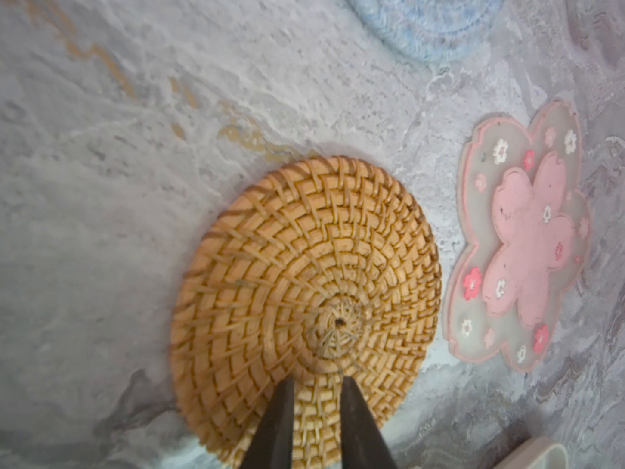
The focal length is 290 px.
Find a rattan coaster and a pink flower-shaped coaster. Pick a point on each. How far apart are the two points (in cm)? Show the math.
Rattan coaster: at (310, 291), depth ≈ 9.8 cm
Pink flower-shaped coaster: at (523, 208), depth ≈ 16.3 cm
Offset across the image ≈ 12.2 cm
Depth offset = 16.3 - 9.8 = 6.5 cm
Straight-line distance = √(offset across the image² + depth offset²) = √(12.2² + 6.5²) = 13.8 cm
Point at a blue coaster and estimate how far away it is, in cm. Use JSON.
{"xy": [431, 13], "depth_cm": 10.9}
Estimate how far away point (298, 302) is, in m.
0.097
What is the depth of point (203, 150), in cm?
8.1
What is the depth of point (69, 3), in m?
0.065
